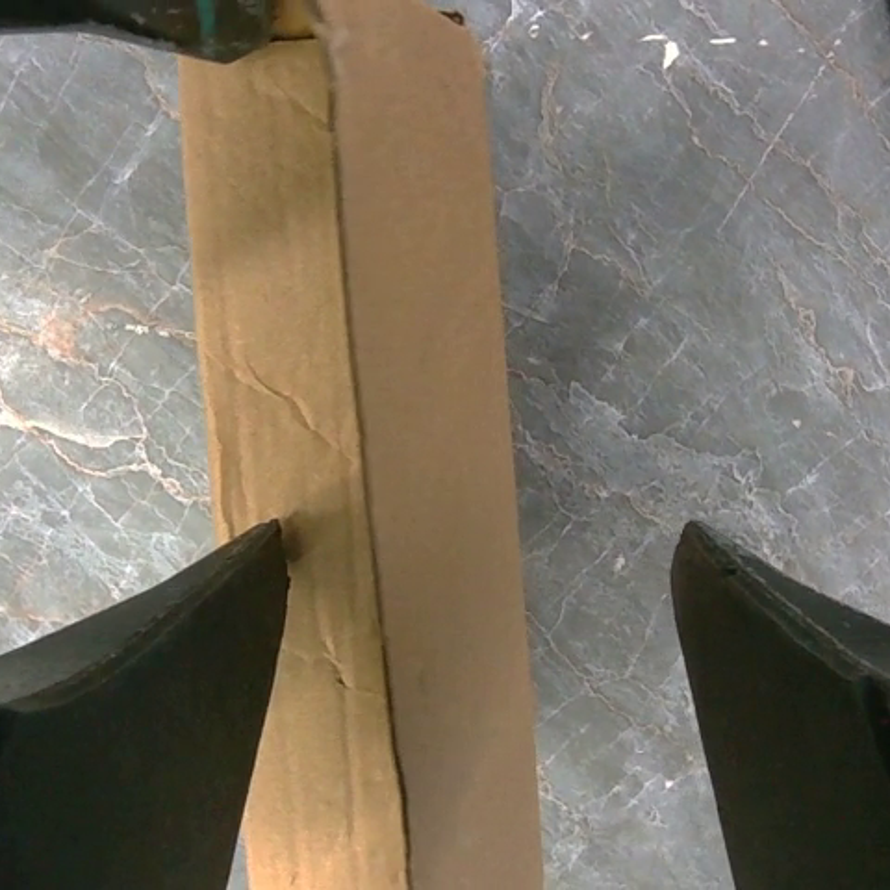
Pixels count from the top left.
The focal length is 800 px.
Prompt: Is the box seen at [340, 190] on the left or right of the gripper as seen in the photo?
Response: left

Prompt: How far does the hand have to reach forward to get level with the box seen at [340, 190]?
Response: 1.1 in

